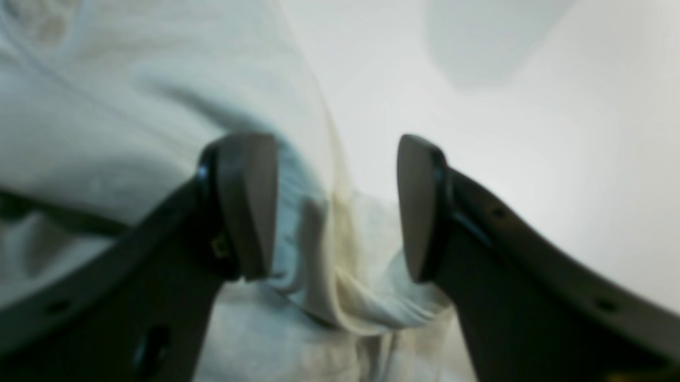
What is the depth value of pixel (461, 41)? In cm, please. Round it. 21 cm.
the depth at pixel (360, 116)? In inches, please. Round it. 7 in.
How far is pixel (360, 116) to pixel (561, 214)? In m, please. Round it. 0.13 m.
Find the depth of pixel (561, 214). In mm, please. 207 mm.
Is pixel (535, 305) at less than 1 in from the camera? No.
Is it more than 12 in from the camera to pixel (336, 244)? No.
